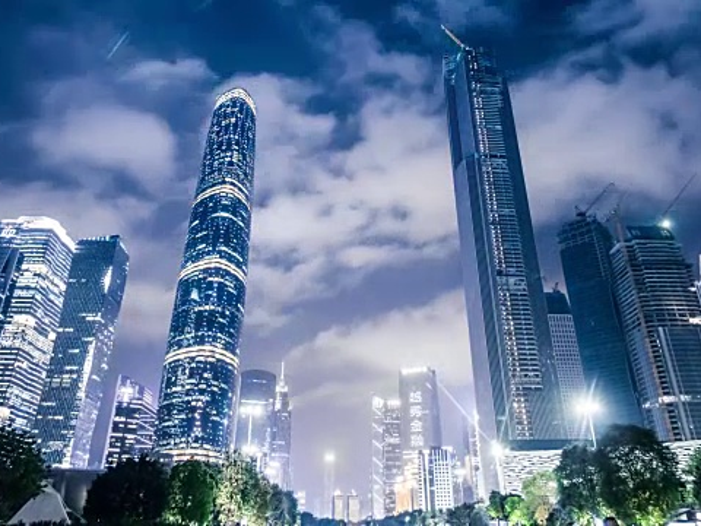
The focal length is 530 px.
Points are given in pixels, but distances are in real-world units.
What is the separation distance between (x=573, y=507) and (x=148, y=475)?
5693 centimetres

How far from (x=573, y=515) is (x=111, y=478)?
6327cm

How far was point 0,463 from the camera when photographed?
48.5 m

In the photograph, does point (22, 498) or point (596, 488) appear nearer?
point (22, 498)

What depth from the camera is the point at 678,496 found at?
59308 mm

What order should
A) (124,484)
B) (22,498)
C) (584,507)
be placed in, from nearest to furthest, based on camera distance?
(22,498) → (124,484) → (584,507)

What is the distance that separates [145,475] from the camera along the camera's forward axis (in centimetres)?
6163

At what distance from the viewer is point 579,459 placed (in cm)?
7329

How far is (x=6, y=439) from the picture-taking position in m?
51.8

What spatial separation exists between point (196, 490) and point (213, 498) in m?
5.47

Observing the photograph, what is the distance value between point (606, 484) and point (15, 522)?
63344mm

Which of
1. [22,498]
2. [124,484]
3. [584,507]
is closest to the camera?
[22,498]

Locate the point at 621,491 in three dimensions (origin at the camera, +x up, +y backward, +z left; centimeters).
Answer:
(-2558, -5961, -3033)

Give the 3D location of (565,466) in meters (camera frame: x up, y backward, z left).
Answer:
(-29.13, -76.17, -30.81)

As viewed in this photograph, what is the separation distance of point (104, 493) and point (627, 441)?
6078 cm

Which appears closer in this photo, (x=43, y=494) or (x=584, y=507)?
(x=43, y=494)

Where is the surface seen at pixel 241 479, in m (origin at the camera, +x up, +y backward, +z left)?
(-31.73, -78.05, 15.92)

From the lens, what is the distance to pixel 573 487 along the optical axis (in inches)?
2903

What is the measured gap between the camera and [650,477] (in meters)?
59.8

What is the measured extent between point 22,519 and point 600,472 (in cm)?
6347

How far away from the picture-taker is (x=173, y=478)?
68.3 meters

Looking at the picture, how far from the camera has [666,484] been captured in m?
58.4
